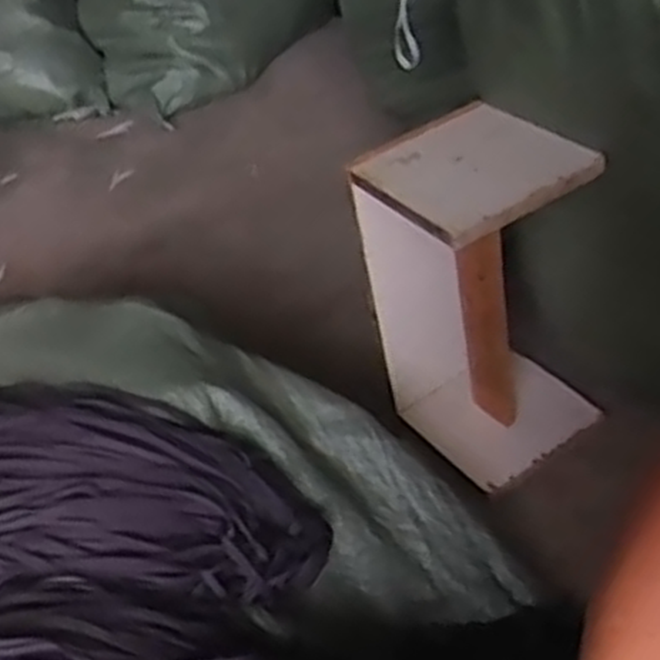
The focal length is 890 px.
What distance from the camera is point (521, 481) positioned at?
1.145 metres

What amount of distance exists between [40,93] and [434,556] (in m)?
1.868

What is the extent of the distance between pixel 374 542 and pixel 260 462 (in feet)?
0.646

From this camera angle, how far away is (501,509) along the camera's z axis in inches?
44.57

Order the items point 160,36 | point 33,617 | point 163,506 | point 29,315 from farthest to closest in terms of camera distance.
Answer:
point 160,36
point 29,315
point 163,506
point 33,617

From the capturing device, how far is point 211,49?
245.8cm

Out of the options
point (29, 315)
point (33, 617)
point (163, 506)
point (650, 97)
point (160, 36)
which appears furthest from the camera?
point (160, 36)

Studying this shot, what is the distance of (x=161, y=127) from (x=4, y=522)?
1.863 metres

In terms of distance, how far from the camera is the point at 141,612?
0.698m

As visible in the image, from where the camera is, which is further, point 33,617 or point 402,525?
point 402,525

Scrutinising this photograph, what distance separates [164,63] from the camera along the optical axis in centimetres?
236.8

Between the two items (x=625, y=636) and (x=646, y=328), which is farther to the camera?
(x=646, y=328)

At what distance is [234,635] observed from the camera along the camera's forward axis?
2.399 ft

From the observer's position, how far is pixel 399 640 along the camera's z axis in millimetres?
915

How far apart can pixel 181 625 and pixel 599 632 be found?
0.406 m

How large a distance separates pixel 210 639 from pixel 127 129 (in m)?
2.017

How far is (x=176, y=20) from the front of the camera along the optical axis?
94.65 inches

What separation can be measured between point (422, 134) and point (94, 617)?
67.4cm

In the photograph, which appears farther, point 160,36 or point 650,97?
point 160,36

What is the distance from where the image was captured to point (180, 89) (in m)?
2.408

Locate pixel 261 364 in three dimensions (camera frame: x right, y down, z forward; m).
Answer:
(-0.077, 0.039, 1.013)

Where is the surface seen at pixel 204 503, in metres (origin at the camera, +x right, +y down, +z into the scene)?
(-0.109, 0.152, 0.781)

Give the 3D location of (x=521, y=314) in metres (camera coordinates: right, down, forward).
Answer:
(0.288, -0.024, 1.327)
